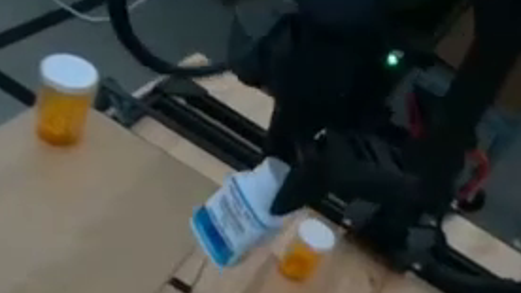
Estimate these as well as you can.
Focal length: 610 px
Prompt: Tell me how wide the white bottle is. [centimetres] Roughly is fine.
Response: 5 cm

Prompt: How far off is the white cap at <67, 70> from whoever took this picture? [centimetres] Roughly is fine.
Response: 50 cm

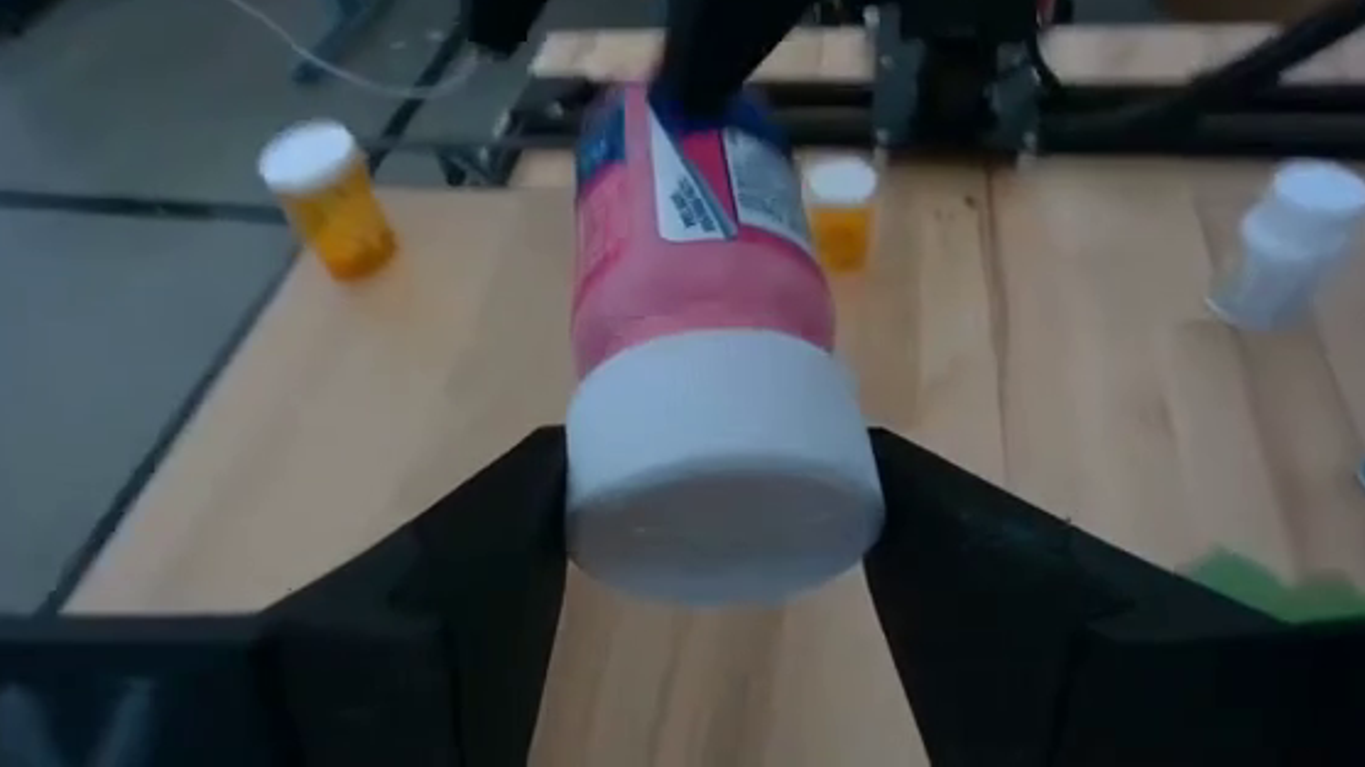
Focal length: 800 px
Prompt: Tell me how wide the white cap at <724, 474> is. [centimetres] Roughly is fine.
Response: 3 cm

Prompt: How far off is the white cap at <724, 474> from whoever took this picture? [centimetres] Roughly is fine.
Response: 9 cm

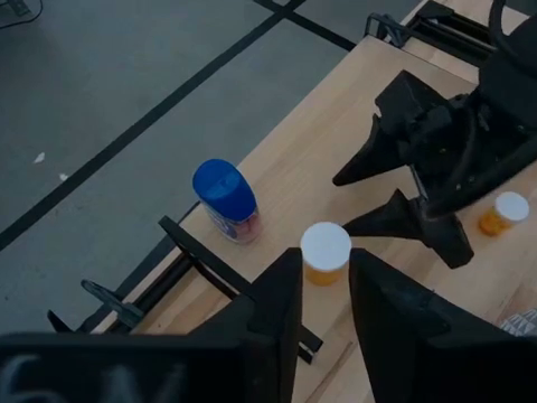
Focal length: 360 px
Prompt: Tell me how wide the bottle at <222, 188> is. [centimetres] Roughly is fine.
Response: 4 cm

Prompt: How far off is the white cap at <326, 244> from whoever took this picture? [centimetres] Roughly is fine.
Response: 32 cm

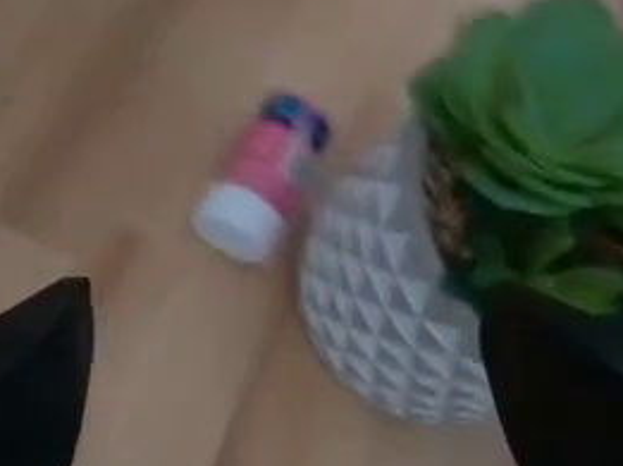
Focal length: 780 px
Prompt: How far off is the white cap at <237, 221> from whoever took this picture? [centimetres] Roughly is fine.
Response: 34 cm

